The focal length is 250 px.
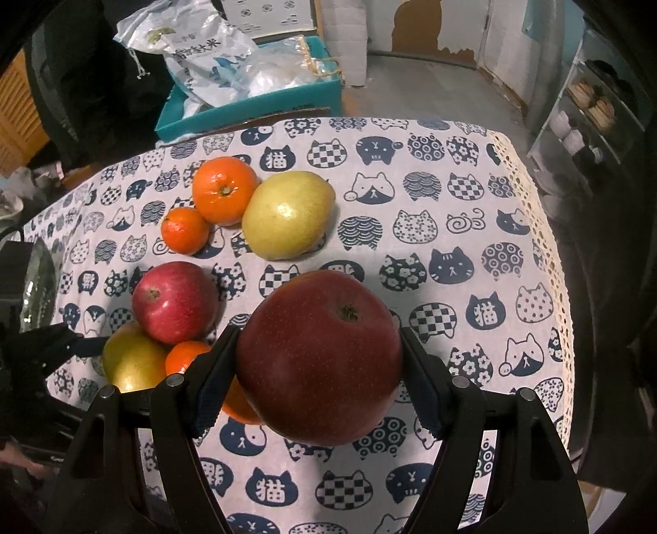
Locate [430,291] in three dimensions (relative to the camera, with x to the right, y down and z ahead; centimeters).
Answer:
(9.4, 2.1, 19.6)

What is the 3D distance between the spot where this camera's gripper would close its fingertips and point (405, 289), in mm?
103

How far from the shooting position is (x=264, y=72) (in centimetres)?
35.3

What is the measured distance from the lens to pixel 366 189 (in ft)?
0.782

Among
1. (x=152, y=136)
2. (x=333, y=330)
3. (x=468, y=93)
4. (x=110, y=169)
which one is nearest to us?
(x=333, y=330)

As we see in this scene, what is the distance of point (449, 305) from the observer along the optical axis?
18.7cm

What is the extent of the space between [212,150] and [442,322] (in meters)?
0.304

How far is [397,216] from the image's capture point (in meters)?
0.226

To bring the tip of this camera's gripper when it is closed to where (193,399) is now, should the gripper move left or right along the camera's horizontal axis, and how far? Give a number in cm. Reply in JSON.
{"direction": "left", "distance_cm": 3.9}

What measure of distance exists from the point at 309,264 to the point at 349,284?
12.4 cm

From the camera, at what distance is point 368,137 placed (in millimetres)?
238

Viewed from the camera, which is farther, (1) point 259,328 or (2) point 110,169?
(2) point 110,169

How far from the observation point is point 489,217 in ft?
0.659

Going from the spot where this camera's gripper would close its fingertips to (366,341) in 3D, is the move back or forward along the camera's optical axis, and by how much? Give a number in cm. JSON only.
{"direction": "back", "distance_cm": 4.9}

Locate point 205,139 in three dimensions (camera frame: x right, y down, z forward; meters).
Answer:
(-0.140, -0.158, 0.266)

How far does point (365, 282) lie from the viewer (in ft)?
0.685

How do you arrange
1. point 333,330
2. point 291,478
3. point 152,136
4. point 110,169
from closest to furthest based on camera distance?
point 333,330 → point 291,478 → point 110,169 → point 152,136

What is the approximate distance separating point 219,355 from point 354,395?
51 millimetres

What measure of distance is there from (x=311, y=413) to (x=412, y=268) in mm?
164

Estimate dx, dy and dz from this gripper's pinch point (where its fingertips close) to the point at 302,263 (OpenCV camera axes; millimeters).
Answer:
(-15, -39, 93)

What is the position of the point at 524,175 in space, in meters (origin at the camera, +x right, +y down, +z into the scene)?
(0.231, -0.101, 0.199)

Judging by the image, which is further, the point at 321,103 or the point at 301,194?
the point at 321,103

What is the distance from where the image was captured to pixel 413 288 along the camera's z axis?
20.0cm

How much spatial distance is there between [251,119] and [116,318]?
14.62 inches

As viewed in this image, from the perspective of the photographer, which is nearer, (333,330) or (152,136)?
(333,330)

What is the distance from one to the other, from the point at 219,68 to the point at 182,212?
0.365 meters

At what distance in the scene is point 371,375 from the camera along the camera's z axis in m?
0.077
